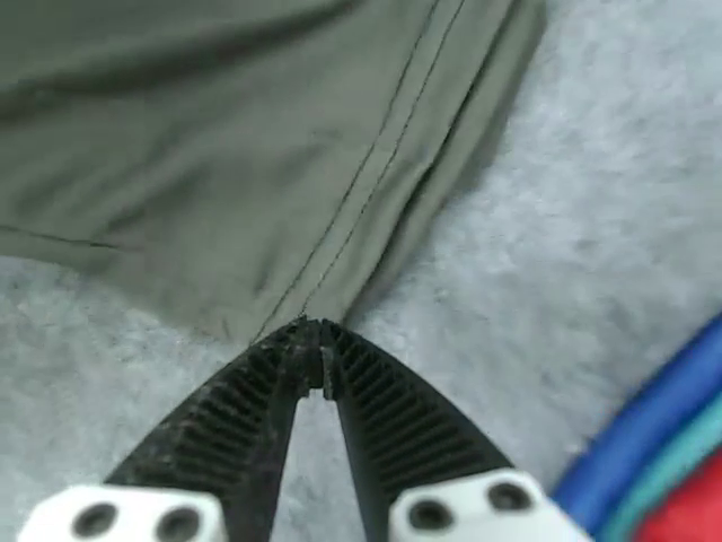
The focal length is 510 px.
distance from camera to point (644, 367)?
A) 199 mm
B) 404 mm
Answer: A
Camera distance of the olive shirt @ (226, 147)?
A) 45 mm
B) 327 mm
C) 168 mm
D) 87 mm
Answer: C
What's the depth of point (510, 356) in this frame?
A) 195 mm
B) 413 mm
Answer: A
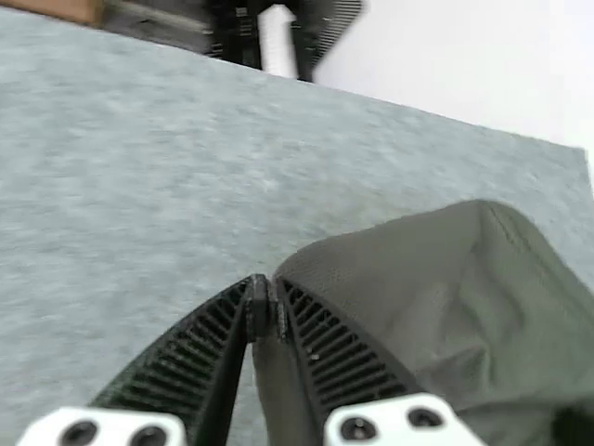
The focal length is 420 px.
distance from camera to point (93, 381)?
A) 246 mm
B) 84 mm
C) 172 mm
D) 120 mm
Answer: A
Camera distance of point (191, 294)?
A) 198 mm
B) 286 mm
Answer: B
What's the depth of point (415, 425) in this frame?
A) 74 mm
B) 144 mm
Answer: A
